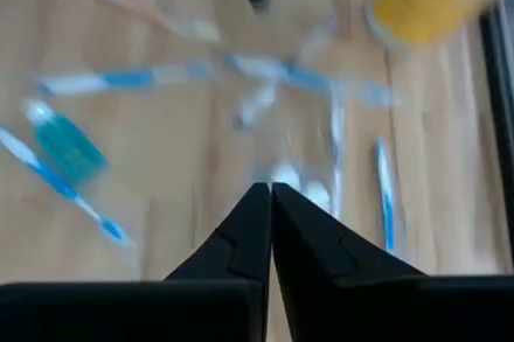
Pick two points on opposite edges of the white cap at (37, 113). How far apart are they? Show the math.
Physical size: about 2.9 cm
Edge pixels: (25, 101), (45, 121)
Size in the image = sqrt((45 - 25)^2 + (121 - 101)^2) = 28 px
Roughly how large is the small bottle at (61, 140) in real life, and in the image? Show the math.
Physical size: about 10.5 cm
Edge pixels: (27, 100), (92, 177)
Size in the image = sqrt((92 - 27)^2 + (177 - 100)^2) = 101 px
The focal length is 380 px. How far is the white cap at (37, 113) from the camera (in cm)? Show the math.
Distance from the camera = focal length * physical size / size in the image = 380 * 2.9 / 28 = 39.4 cm
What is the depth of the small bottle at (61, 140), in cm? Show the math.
Distance from the camera = focal length * physical size / size in the image = 380 * 10.5 / 101 = 39.5 cm
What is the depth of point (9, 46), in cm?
40.1
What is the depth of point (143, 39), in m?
0.426
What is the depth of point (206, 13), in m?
0.448
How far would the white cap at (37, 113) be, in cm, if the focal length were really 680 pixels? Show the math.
Distance from the camera = focal length * physical size / size in the image = 680 * 2.9 / 28 = 70.4 cm
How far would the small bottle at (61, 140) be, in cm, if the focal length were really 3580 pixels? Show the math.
Distance from the camera = focal length * physical size / size in the image = 3580 * 10.5 / 101 = 372.2 cm
